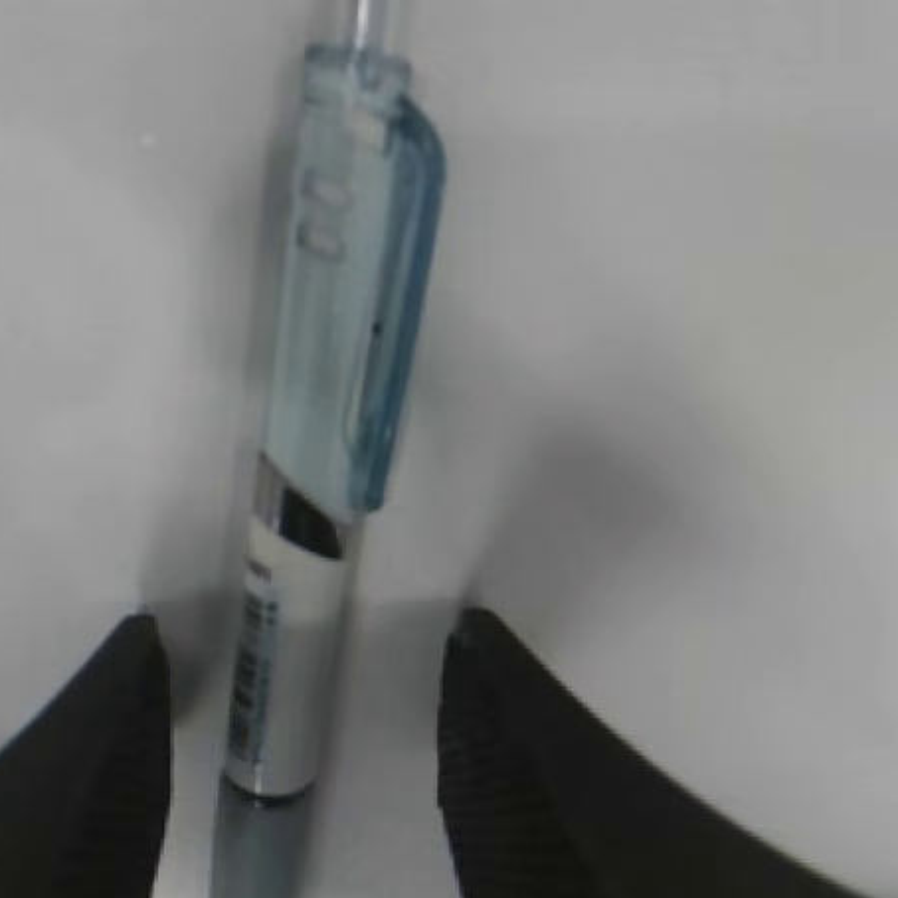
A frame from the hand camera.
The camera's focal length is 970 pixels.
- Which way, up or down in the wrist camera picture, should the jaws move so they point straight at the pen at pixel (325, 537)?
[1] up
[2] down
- 1
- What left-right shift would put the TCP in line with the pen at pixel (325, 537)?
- right 0.1 inches
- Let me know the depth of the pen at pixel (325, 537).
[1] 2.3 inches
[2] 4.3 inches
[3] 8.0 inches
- 2
